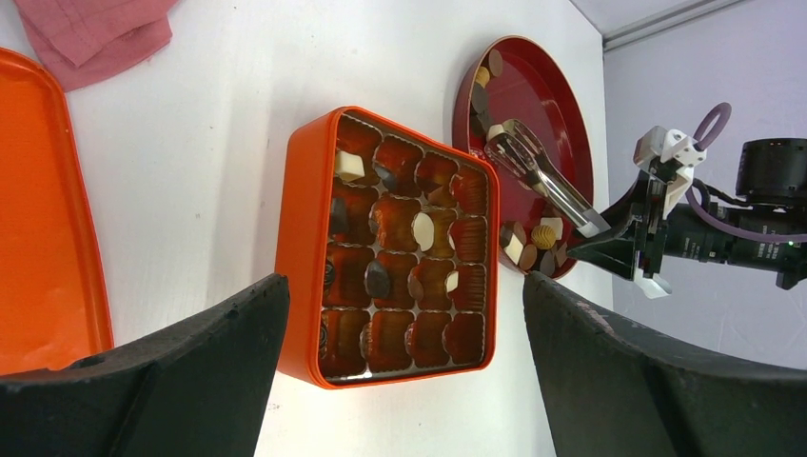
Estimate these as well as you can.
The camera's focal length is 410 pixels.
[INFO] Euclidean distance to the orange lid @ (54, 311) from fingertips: 0.183 m
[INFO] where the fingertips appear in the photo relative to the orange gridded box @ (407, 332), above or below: above
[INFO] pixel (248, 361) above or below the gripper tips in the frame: below
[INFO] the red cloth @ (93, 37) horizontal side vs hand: left
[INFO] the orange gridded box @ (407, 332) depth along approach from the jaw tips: 0.058 m
